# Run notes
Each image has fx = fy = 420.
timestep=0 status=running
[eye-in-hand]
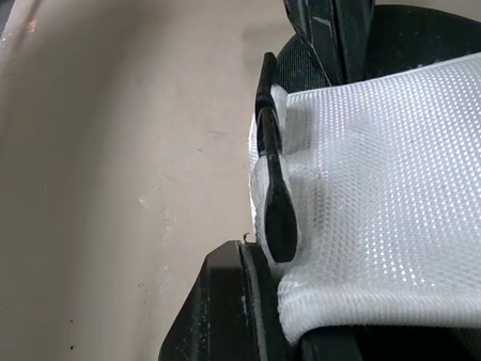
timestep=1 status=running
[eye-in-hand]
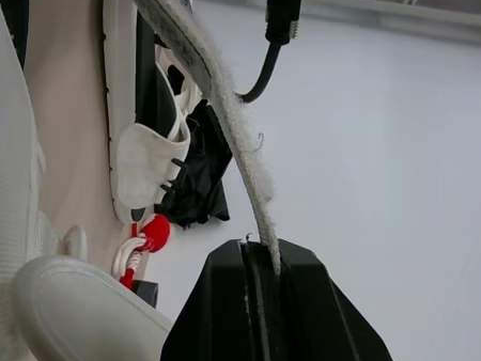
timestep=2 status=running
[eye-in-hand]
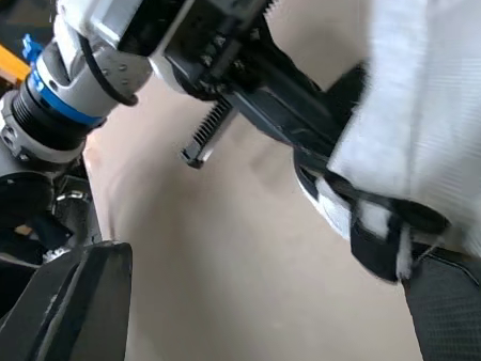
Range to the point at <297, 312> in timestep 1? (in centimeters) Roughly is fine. 6 cm
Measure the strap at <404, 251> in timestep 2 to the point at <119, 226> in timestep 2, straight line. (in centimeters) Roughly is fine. 30 cm
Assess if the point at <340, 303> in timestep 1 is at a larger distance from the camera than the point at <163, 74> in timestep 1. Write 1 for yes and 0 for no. 0
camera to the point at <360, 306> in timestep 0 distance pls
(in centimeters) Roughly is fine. 6 cm
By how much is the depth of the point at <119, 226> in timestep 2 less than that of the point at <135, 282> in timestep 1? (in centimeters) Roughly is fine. 22 cm
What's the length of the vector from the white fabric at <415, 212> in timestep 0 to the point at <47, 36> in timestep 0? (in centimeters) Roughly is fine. 23 cm
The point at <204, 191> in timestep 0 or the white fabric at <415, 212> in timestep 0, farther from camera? The point at <204, 191> in timestep 0
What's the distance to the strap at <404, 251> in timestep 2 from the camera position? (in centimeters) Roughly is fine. 9 cm
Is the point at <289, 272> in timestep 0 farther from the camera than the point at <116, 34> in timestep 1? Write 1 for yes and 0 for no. 0
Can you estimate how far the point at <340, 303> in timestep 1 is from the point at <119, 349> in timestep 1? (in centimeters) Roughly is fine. 5 cm
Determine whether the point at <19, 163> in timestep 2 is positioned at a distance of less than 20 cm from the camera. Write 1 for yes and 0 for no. 0
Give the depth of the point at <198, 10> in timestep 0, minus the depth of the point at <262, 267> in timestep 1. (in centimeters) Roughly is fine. 15 cm
